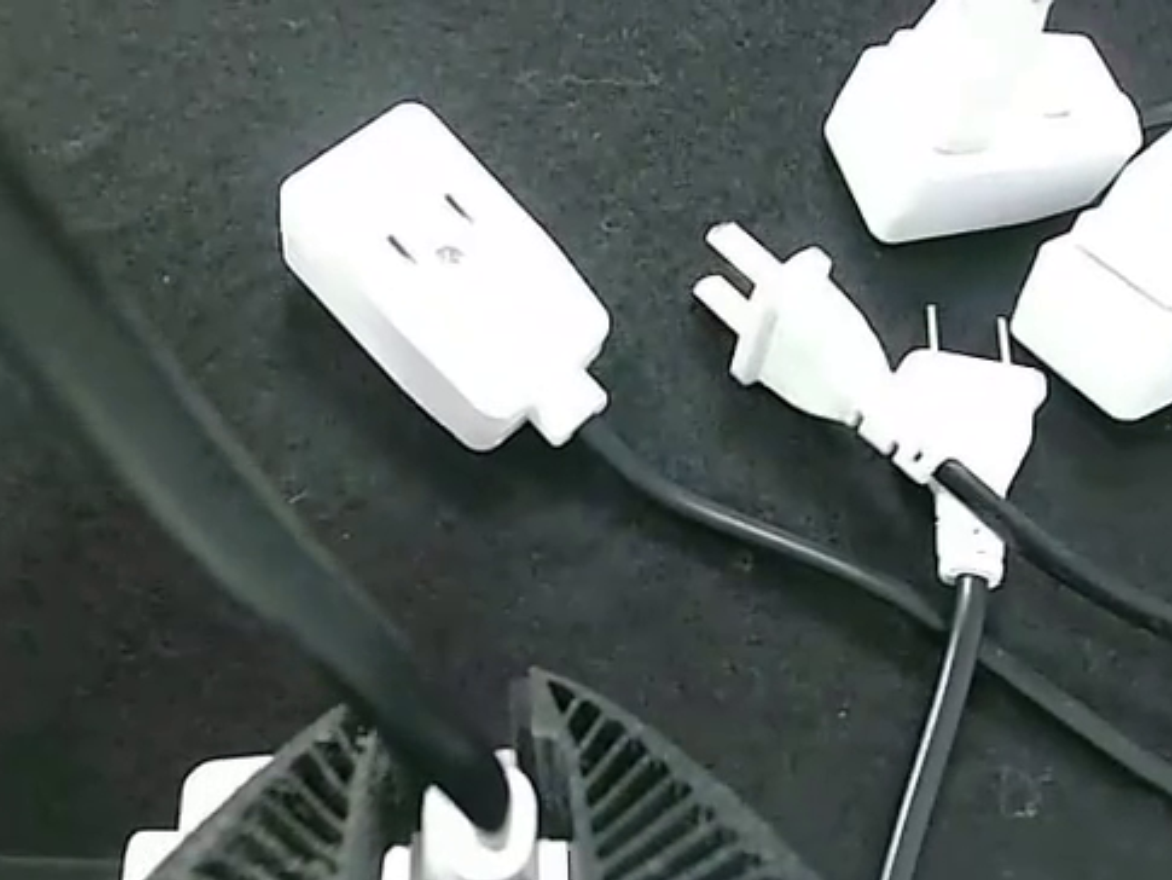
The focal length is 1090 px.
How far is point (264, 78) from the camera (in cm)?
20.2
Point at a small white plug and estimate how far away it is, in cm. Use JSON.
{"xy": [808, 344], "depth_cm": 17.2}
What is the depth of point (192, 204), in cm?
19.1
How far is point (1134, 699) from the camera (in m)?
0.176
